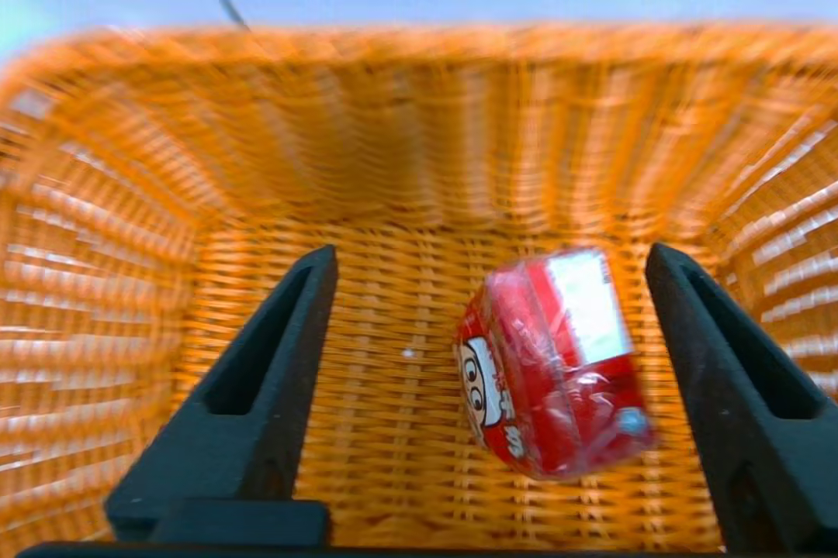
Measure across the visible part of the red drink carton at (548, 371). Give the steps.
Physical size ≈ 5.3 cm
Endpoints: (521, 259), (574, 477)
Size in pixels = √((574 − 521)² + (477 − 259)²) = 224 px
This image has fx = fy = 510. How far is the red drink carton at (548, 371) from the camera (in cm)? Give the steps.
Depth = focal length × physical size ÷ size in pixels = 510 × 5.3 ÷ 224 = 12.1 cm
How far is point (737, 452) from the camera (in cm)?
8.1
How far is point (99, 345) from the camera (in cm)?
18.9
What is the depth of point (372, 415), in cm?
20.8
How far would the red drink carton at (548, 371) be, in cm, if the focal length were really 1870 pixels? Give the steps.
Depth = focal length × physical size ÷ size in pixels = 1870 × 5.3 ÷ 224 = 44.2 cm
